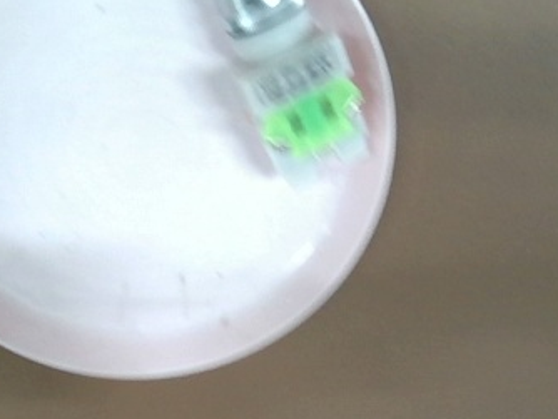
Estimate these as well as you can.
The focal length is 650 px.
[request] The green component @ (314, 122) length, in m?
[reply] 0.035 metres, roughly.
